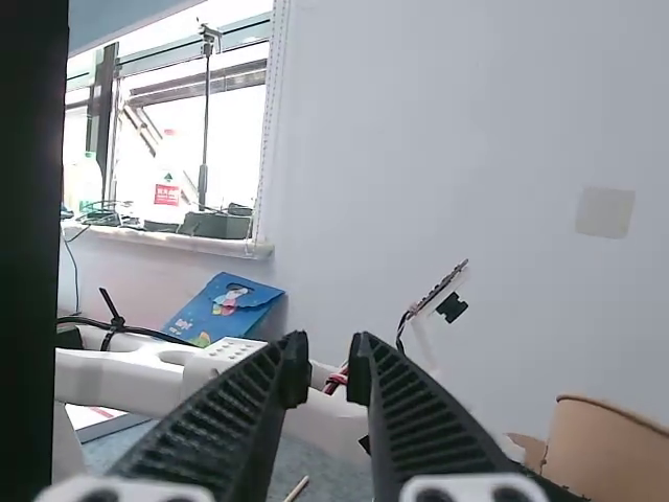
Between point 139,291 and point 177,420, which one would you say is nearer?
point 177,420

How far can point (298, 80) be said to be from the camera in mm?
931

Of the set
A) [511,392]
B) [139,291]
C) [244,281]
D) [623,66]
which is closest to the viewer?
[623,66]

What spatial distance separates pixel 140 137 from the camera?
1.627 m

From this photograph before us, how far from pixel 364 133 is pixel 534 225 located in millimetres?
340

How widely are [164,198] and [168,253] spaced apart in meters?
0.367

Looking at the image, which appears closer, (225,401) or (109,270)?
(225,401)

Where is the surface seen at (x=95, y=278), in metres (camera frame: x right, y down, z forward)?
(-0.775, 0.084, 1.467)

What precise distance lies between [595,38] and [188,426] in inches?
27.02

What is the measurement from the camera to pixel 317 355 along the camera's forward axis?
0.861 meters

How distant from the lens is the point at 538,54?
643 mm

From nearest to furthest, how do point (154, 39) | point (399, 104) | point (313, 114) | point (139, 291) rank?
1. point (399, 104)
2. point (313, 114)
3. point (139, 291)
4. point (154, 39)

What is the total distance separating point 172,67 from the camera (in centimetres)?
151.2

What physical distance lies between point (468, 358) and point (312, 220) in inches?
15.12

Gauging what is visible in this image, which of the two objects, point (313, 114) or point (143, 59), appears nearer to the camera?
point (313, 114)

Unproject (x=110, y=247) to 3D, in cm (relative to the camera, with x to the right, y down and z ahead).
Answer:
(-70.4, -1.3, 141.6)

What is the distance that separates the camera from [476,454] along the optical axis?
8.2cm

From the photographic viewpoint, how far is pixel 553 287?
0.611m

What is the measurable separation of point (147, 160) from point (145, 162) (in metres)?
0.016

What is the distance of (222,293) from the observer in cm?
103.4

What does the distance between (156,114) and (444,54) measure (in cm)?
115.7

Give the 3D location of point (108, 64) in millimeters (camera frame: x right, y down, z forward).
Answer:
(-887, -700, 1768)

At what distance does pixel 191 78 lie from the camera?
1.445 metres
